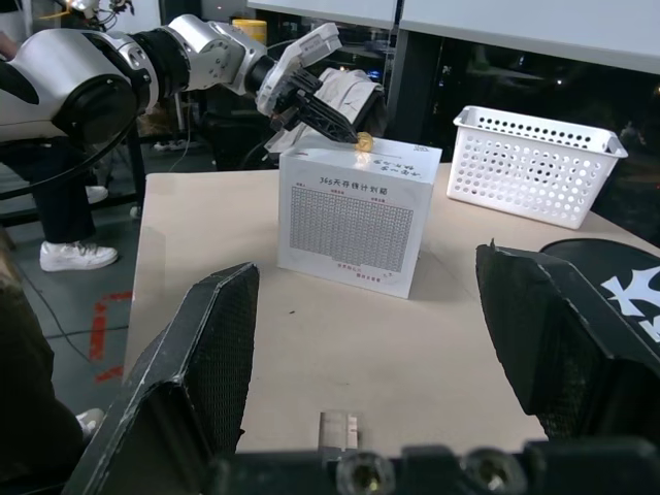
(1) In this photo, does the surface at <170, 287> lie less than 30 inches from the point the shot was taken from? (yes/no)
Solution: Yes
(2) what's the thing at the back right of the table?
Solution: It's a white plastic basket with holes in its sides.
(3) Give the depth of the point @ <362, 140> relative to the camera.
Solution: 18.1 inches
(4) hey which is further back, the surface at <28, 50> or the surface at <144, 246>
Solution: The surface at <144, 246>
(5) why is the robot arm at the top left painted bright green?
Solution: It isn't green, the arm is white and silver with black parts.
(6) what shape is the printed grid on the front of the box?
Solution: The printed grid is rectangular.
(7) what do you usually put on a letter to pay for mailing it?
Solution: a postage stamp
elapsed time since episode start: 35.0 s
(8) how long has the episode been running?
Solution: It has been running for 35.0 s.
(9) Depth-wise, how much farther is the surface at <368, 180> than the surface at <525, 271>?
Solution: 13.0 inches
